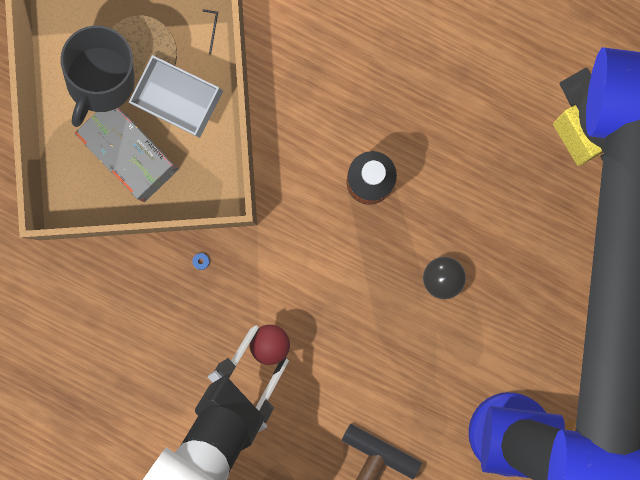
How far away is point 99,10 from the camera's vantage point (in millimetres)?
1826

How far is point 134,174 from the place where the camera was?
174.3 centimetres

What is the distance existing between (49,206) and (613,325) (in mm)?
903

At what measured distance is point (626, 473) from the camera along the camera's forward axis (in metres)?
1.159

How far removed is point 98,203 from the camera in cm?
181.8

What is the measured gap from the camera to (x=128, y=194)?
181.8 cm

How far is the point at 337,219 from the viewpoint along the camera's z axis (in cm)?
181.9

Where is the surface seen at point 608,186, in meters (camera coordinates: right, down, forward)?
(0.265, -0.049, 1.217)

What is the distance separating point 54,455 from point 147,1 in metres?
0.637

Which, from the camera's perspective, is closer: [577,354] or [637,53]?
[637,53]

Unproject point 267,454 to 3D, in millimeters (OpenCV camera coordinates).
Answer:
(-72, 293, 1809)

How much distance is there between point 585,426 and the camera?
1.188 m

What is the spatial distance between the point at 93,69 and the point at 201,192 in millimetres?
222

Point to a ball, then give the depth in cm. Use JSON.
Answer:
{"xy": [444, 278], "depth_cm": 175.8}

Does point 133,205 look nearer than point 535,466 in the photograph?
No

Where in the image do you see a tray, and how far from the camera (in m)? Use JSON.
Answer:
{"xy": [176, 96], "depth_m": 1.749}

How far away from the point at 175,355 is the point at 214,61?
408mm

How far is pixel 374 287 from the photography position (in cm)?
181.6

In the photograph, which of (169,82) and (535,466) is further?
(169,82)
